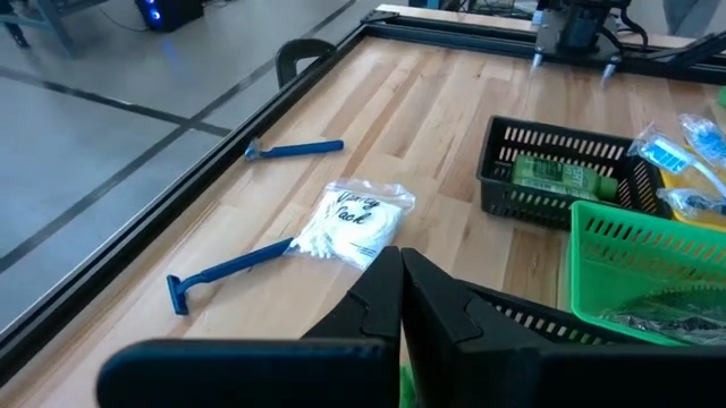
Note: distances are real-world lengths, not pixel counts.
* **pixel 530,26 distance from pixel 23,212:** 2064 mm
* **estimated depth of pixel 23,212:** 1598 mm
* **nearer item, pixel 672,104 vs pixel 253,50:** pixel 672,104
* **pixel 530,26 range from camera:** 697 mm
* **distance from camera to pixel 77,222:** 1544 mm
